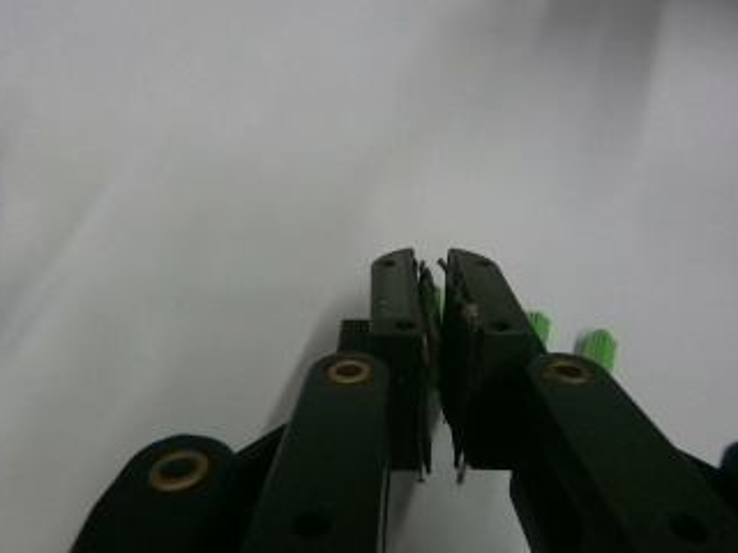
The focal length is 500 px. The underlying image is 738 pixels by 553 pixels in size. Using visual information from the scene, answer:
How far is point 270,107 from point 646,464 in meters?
0.128

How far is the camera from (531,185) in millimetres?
140

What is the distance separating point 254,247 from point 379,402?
0.070 meters

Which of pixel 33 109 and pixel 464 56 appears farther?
pixel 464 56

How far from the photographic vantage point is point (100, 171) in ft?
0.424

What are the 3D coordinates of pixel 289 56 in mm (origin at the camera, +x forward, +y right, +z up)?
(153, -24, 67)

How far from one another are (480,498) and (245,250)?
7.7 cm

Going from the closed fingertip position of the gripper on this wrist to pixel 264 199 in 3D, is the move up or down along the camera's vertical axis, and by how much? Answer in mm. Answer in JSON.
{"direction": "up", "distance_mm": 27}

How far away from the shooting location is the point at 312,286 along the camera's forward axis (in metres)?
0.120

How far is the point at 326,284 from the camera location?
0.121m

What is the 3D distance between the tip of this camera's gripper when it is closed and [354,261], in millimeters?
23

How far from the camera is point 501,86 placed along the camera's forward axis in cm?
15.6

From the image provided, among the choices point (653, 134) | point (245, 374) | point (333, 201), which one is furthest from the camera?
point (653, 134)

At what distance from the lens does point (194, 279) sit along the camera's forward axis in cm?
11.8

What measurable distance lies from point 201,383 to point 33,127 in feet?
0.280

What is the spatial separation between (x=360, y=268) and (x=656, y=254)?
0.265 feet

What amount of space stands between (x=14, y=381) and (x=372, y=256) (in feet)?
0.267

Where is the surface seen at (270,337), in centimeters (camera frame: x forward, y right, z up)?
(11.4, -2.2, -1.4)

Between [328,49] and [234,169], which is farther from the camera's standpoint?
[328,49]

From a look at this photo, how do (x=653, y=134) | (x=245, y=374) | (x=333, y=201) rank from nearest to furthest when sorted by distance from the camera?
(x=245, y=374) < (x=333, y=201) < (x=653, y=134)

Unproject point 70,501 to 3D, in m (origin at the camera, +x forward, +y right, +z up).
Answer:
(0.096, -0.057, -0.043)

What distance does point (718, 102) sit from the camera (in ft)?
0.532

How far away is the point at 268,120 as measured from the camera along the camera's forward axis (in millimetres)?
141

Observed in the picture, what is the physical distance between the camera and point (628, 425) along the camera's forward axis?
0.059 meters

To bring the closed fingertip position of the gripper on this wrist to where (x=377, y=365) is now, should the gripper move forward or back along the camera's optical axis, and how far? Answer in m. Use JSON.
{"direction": "back", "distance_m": 0.041}

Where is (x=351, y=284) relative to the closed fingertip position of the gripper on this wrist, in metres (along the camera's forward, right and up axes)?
(0.008, -0.017, 0.006)
